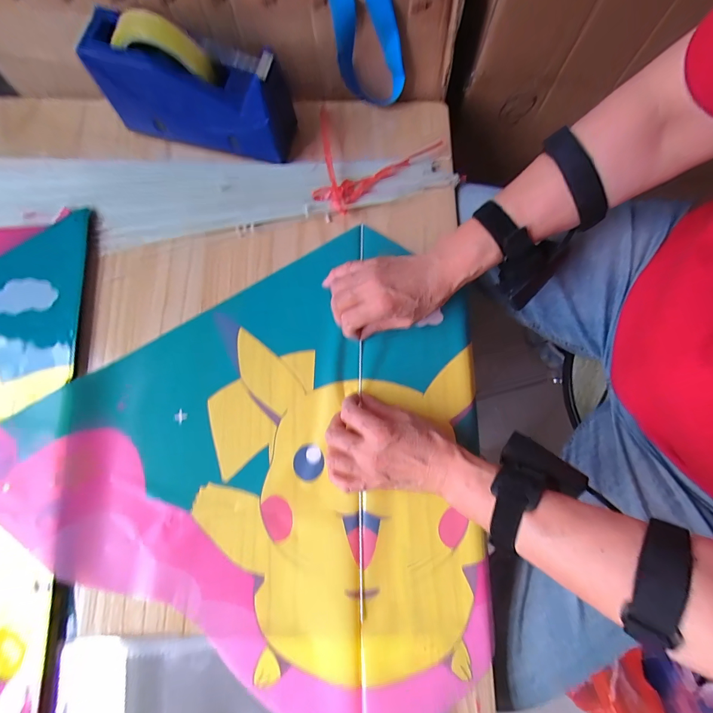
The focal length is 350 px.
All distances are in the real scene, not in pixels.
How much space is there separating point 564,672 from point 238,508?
0.366 metres

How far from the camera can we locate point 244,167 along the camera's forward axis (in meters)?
0.453

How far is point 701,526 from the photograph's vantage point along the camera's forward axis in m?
0.334

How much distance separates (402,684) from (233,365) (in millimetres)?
356

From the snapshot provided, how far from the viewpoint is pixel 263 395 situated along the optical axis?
0.391 metres

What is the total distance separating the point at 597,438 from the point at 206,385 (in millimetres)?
458

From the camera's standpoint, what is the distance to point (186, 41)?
1.211ft

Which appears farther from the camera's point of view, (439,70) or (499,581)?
(439,70)

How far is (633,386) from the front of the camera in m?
0.341

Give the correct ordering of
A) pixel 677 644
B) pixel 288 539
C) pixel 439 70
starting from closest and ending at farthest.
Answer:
pixel 677 644 → pixel 288 539 → pixel 439 70

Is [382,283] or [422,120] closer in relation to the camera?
[382,283]

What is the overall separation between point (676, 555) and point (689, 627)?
3.5 cm

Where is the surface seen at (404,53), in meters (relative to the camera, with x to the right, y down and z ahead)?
(0.059, -0.370, 0.442)

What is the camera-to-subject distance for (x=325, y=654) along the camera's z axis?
1.074 ft

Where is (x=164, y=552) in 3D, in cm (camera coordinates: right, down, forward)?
(-19.2, 19.7, 35.5)

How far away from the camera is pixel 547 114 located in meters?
0.526

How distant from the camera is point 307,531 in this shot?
1.172 feet

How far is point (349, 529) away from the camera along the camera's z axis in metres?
0.355

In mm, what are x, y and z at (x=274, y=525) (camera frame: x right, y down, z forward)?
(-84, 173, 360)

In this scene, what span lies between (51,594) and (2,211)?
0.443 metres

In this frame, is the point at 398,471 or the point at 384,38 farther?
the point at 384,38

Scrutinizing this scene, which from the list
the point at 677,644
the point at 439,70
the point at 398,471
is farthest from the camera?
the point at 439,70

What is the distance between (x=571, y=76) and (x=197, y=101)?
0.476 metres
